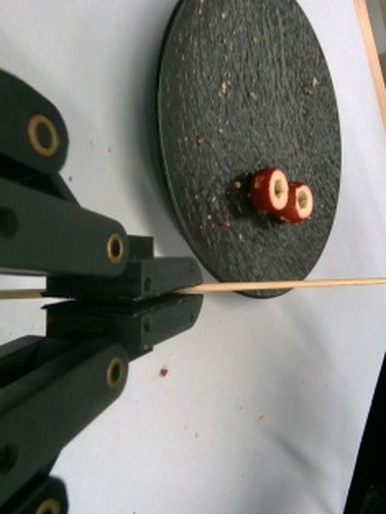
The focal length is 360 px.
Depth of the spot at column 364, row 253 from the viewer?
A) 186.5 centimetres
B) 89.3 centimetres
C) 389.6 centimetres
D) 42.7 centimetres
D)
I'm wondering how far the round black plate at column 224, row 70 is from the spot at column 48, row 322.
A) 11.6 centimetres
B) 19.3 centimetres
B)
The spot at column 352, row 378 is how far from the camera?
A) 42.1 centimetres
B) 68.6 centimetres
A)
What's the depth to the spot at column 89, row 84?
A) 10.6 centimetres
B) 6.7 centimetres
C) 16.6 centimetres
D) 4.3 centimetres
C)
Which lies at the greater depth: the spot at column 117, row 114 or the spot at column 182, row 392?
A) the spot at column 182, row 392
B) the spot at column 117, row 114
A)
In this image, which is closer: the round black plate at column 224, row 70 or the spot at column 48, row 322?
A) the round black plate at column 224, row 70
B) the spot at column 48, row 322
B)
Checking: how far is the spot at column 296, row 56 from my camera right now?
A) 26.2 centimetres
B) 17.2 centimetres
A)
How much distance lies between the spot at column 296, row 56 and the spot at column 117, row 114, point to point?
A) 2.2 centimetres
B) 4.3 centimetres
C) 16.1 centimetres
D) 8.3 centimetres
C)
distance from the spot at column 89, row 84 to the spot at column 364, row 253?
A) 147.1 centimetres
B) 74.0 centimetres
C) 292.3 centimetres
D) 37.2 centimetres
D)
